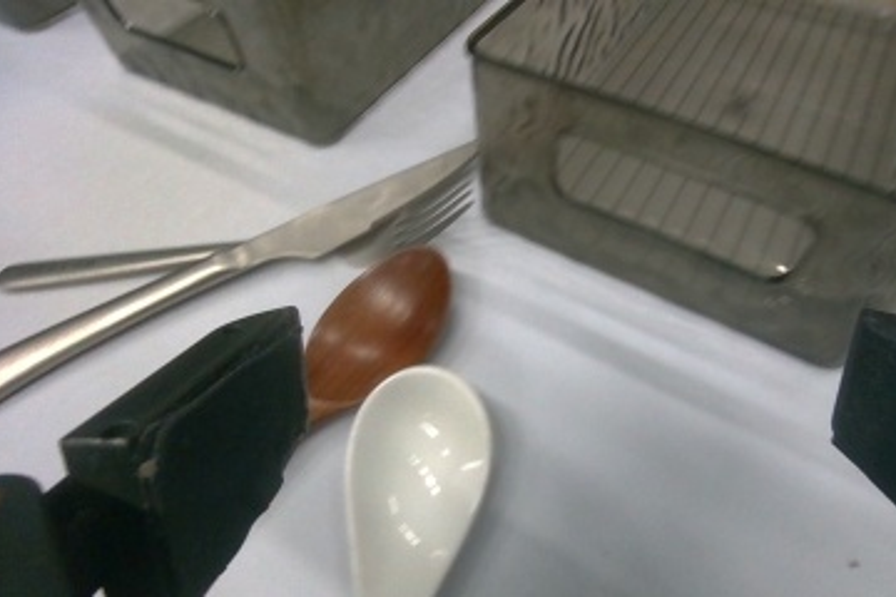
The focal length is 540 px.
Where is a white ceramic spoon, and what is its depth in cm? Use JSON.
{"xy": [421, 439], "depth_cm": 16.8}
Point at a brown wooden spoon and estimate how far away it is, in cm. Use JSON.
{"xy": [377, 329], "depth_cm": 18.1}
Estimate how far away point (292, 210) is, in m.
0.235
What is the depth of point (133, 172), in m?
0.249
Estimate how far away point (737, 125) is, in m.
0.260
